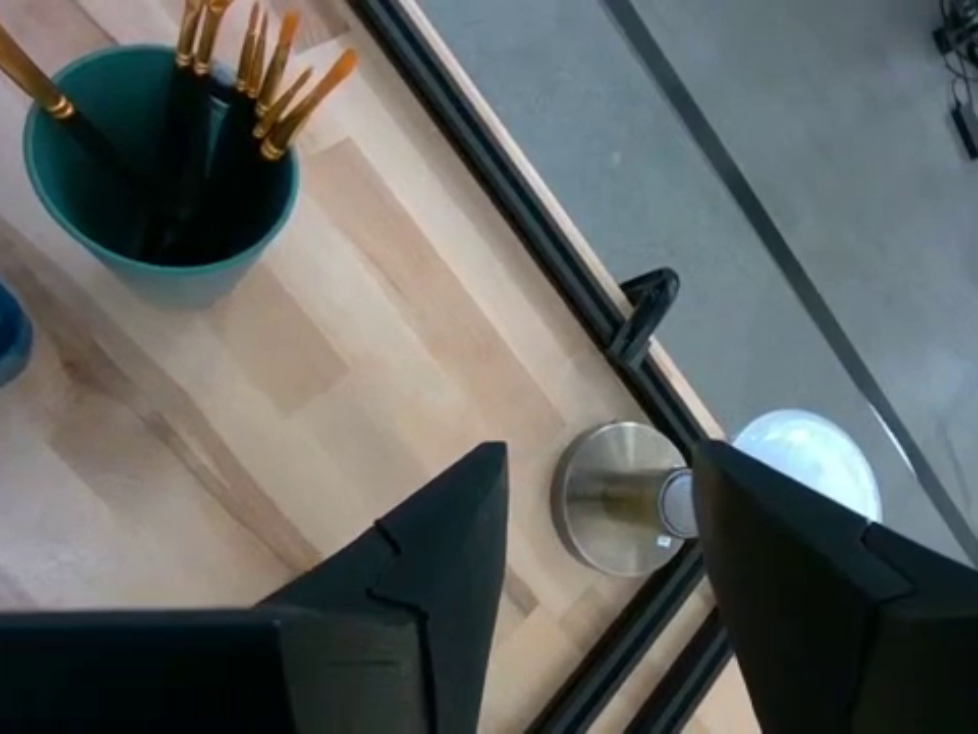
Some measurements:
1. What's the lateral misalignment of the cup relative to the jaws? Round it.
Left by 17 cm
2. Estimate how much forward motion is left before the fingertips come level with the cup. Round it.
About 16 cm
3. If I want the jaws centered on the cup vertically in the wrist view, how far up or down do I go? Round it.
Up by 7 cm
